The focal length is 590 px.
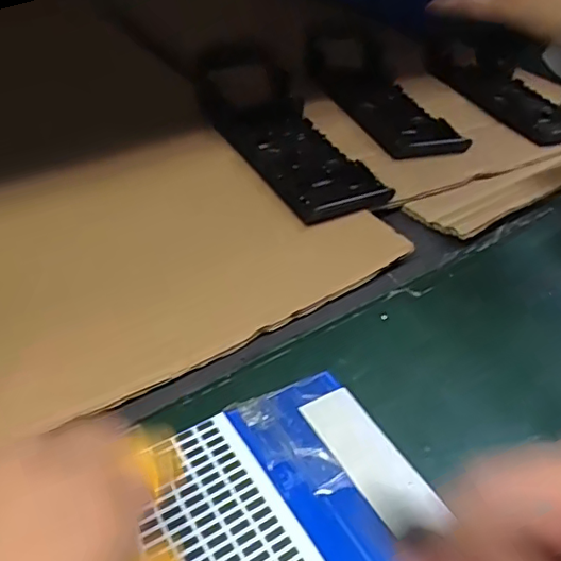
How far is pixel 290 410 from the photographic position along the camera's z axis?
1.002 ft

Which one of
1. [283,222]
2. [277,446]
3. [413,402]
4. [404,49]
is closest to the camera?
[277,446]

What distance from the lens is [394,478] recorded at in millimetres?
283

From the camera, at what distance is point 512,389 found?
0.355 metres

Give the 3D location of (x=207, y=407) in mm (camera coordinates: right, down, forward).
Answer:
(-37, 65, 303)

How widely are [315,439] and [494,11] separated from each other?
317 mm

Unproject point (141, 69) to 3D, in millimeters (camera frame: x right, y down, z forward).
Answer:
(-127, -194, 543)

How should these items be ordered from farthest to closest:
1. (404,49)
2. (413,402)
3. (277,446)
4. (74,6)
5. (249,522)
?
(404,49) → (74,6) → (413,402) → (277,446) → (249,522)

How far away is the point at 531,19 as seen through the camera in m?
0.393

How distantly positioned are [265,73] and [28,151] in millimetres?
221

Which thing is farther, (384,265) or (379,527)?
(384,265)

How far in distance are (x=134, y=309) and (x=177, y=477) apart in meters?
0.139

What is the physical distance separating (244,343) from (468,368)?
0.137 meters

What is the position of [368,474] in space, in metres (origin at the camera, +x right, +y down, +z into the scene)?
(0.042, 0.092, 0.282)

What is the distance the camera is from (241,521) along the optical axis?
25.5cm

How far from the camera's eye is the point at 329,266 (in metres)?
0.396

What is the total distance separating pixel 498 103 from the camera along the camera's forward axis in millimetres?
612

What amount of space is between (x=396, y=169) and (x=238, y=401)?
0.896ft

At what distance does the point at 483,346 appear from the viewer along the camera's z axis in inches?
14.85

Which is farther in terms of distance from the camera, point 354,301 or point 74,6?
point 74,6

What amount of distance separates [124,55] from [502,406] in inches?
17.15

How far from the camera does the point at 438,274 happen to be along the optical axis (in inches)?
16.25

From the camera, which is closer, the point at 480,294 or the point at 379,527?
the point at 379,527
